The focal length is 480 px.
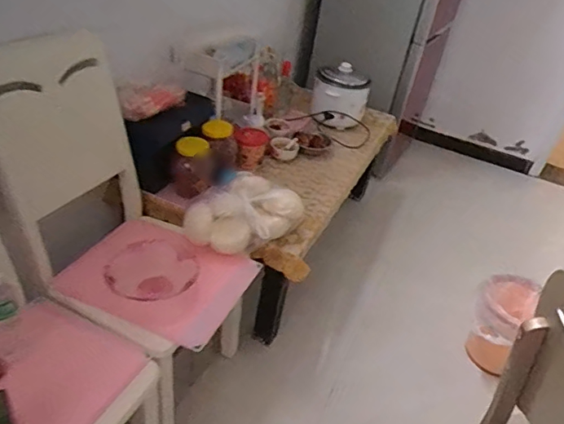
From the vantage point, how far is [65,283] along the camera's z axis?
3.833ft

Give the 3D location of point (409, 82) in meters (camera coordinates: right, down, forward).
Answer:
(0.579, -0.587, 2.194)

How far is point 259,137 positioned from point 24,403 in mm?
1007

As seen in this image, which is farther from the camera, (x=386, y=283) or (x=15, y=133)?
(x=386, y=283)

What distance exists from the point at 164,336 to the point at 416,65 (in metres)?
1.691

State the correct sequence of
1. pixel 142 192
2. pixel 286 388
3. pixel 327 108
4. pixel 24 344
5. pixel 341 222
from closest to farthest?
pixel 24 344 < pixel 142 192 < pixel 286 388 < pixel 327 108 < pixel 341 222

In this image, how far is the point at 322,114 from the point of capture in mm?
1914

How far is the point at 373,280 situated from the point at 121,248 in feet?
3.633

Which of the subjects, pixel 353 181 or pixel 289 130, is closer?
pixel 353 181

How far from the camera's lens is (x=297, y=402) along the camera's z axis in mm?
1580

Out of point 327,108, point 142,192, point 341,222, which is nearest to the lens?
point 142,192

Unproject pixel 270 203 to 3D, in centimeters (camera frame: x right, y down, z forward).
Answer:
(-3.2, -2.3, 132.3)

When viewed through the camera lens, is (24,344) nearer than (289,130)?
Yes

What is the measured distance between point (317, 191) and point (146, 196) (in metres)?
0.554

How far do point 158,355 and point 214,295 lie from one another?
20.3cm

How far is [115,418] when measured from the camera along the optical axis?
0.958m

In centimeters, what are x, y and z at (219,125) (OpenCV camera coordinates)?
(-20.2, -27.9, 156.5)

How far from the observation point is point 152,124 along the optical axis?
139.5 cm

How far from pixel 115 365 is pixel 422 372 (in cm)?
105.7

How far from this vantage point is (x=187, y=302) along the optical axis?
1.155 meters

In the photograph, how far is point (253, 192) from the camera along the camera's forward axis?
1.390m

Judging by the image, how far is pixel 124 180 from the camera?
1.403 meters

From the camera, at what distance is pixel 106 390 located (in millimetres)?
978
